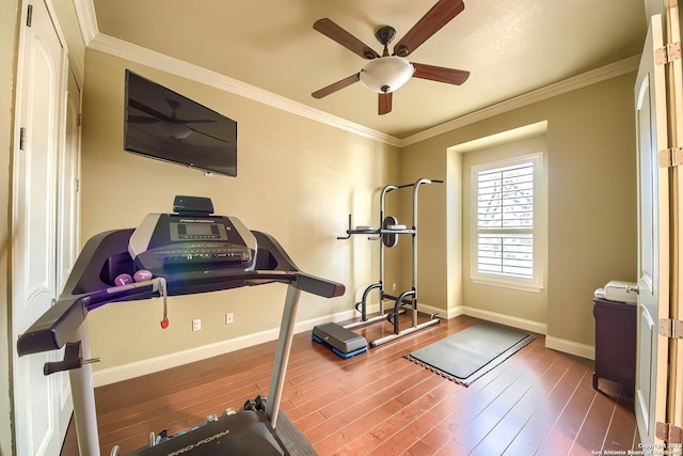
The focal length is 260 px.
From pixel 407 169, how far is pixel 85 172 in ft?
13.2

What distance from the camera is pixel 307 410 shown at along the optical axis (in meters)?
1.90

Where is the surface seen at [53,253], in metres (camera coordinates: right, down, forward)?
(-1.63, 0.14, 1.50)

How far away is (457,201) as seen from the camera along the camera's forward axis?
410cm

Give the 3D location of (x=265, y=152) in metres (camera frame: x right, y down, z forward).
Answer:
(-0.88, -0.88, 3.06)

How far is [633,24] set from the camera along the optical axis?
201 cm

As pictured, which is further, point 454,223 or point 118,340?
point 454,223

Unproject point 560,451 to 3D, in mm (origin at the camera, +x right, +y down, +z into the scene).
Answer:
(1278, 1300, 1544)

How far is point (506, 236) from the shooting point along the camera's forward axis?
3701mm

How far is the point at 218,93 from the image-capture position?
2.74m

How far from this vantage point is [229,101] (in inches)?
111

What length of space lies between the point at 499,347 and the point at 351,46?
323 centimetres

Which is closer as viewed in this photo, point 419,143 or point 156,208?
point 156,208

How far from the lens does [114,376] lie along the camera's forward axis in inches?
85.7

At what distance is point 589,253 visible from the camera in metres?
2.67

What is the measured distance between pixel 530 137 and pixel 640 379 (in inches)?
112

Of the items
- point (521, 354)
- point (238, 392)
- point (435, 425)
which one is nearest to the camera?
point (435, 425)

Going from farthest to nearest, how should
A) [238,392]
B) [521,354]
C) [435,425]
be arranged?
[521,354] → [238,392] → [435,425]

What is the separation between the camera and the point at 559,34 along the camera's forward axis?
2.13m

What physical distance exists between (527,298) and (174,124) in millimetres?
4308

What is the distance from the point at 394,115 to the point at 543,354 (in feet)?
10.8

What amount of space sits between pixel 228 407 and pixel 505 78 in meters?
3.89

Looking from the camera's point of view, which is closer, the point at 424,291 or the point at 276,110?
the point at 276,110
